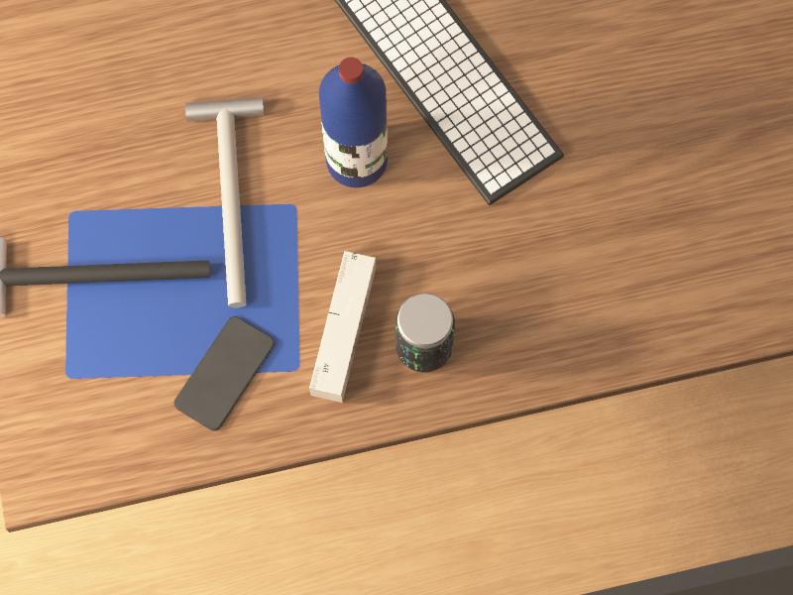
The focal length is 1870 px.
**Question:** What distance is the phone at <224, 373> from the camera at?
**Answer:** 2.56 meters

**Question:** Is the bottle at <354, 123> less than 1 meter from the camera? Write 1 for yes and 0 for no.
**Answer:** 0

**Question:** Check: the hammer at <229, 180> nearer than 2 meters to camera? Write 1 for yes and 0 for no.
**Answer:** 0

